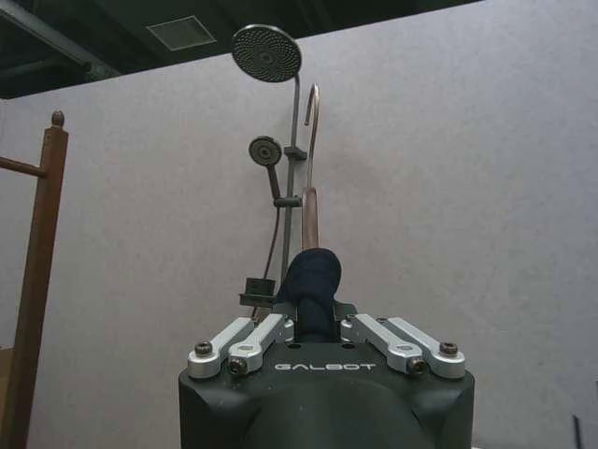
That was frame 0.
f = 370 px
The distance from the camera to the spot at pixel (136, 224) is 1.72 m.
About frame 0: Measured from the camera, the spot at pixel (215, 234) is 1.54 m away.
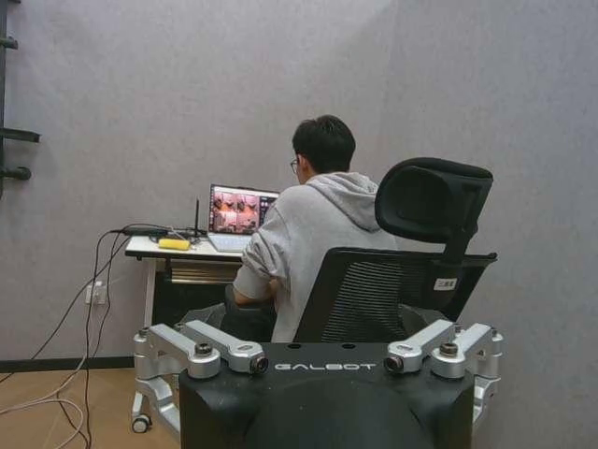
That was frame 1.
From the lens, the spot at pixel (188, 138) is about 1.82 m away.
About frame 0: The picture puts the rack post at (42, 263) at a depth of 0.81 m.
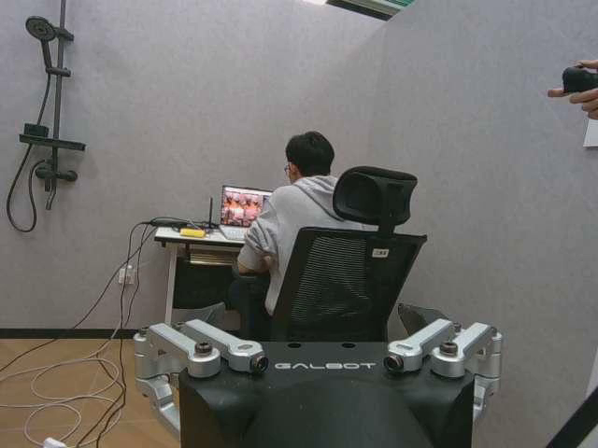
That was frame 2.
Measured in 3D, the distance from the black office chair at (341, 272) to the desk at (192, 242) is 0.87 m.
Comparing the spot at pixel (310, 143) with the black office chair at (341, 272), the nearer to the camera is the black office chair at (341, 272).
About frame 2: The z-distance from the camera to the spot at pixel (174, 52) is 2.06 m.
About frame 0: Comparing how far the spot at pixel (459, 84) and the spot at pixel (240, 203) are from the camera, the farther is the spot at pixel (240, 203).
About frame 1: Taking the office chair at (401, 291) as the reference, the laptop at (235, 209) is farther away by 0.98 m.
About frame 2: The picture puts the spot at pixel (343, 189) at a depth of 1.04 m.
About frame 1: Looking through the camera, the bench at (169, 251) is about 1.38 m away.
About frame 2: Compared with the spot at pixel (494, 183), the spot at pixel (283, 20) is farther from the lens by 0.75 m.
